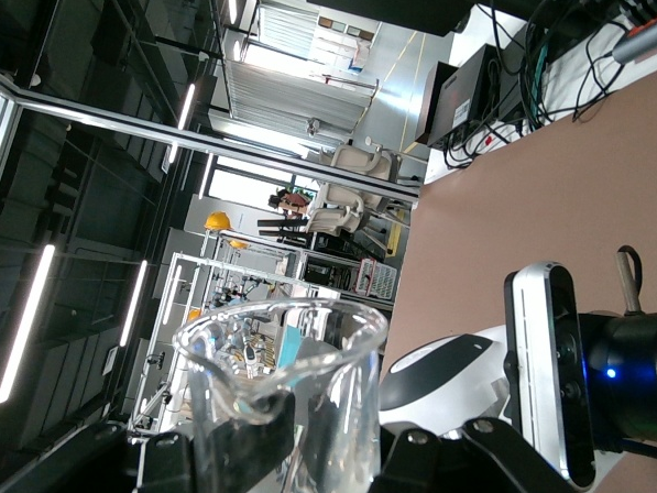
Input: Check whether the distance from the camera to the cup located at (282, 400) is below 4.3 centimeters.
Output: no
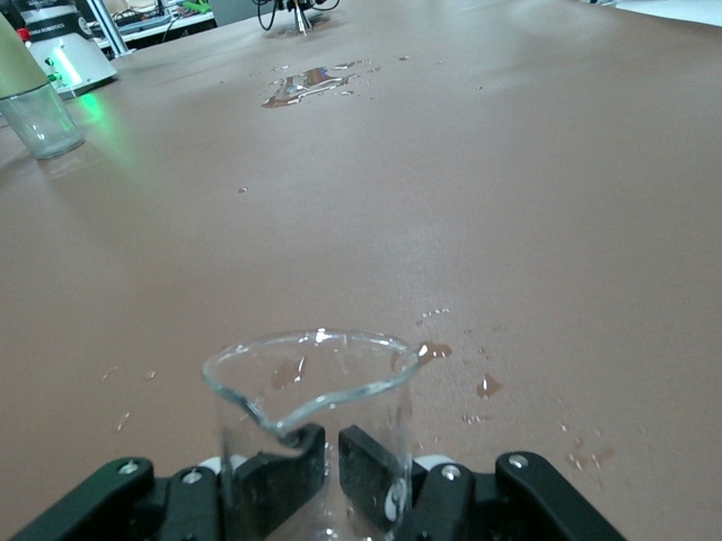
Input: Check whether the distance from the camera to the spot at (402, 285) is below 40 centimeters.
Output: yes
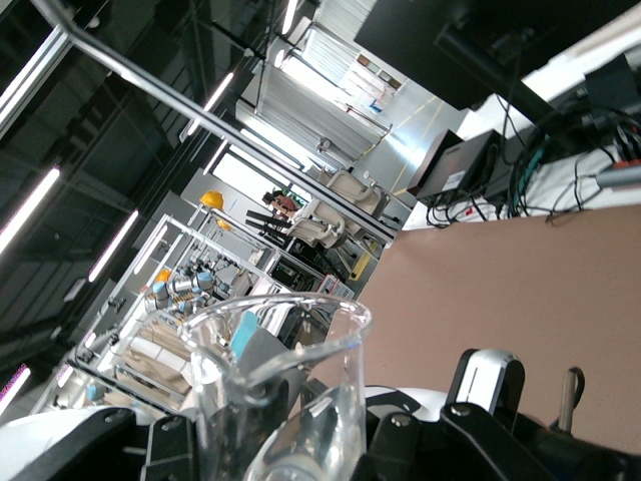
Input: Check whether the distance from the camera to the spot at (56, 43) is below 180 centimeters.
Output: yes
